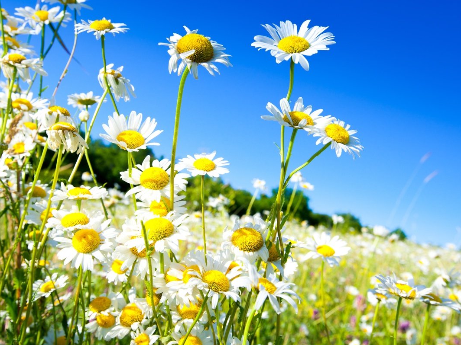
If you measured straight from the point at (83, 262) to the yellow disc floret located at (196, 46) with a ruler, what would you get? Answer: I get 0.110m.
I want to know how far the yellow disc floret located at (196, 46) is from the camera. Answer: Close to 0.209m.
how far away is the point at (193, 267) from the camera in this shot Answer: That's 0.213m.
Tell me the distance between the point at (154, 244) and the point at (193, 267). Answer: Straight line: 0.020m.
